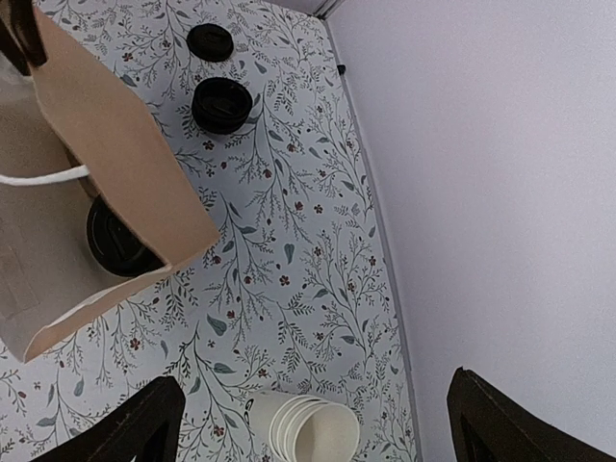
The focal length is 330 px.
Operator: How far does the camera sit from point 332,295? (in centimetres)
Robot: About 53.6 cm
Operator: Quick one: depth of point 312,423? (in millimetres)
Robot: About 357 mm
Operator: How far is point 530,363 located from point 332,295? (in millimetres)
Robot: About 357 mm
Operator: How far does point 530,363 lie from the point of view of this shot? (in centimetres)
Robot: About 41.5 cm
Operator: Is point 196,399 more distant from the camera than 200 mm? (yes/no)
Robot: Yes
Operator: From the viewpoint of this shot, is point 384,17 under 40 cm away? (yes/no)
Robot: No
